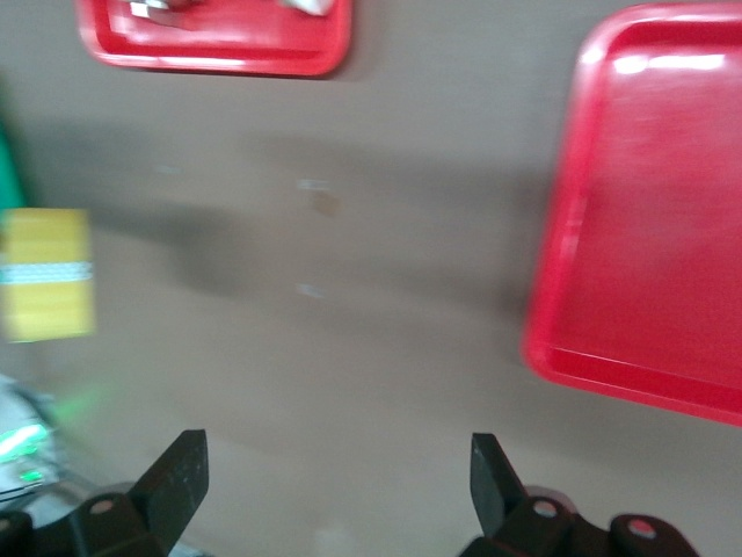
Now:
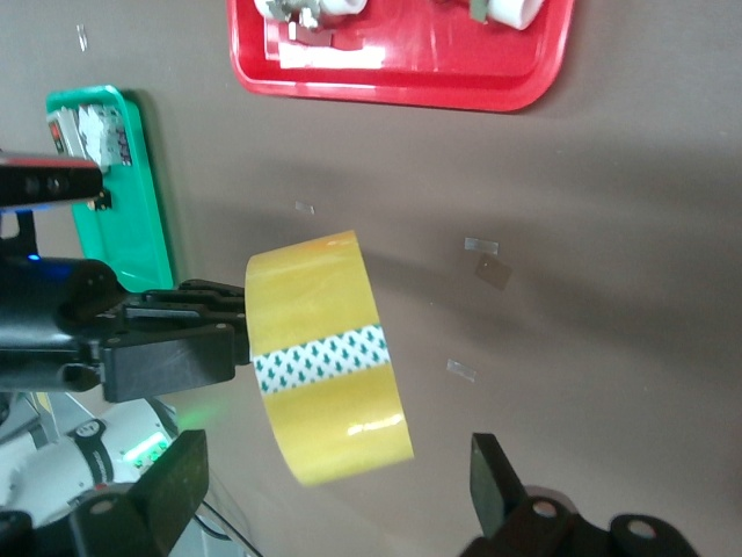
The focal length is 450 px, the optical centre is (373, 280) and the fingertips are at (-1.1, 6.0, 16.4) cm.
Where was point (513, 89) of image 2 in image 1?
[317, 59]
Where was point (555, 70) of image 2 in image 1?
[345, 45]
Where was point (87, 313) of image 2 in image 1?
out of view
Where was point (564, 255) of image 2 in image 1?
[373, 185]
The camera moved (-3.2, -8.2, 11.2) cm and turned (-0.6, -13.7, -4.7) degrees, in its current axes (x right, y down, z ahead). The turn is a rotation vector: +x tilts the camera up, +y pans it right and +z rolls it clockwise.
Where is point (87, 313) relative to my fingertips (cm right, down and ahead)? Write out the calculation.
In image 1: out of view, so can't triangulate
Depth by eye ≈ 25.1 cm
Right of the camera ≈ -16.2 cm
Down from the camera ≈ 1.9 cm
Offset = (right, down, depth) - fingertips = (-16.2, 1.9, 25.1) - (-1.1, 6.0, 16.4) = (-15.1, -4.1, 8.7) cm
Is that point where the fingertips would close? no
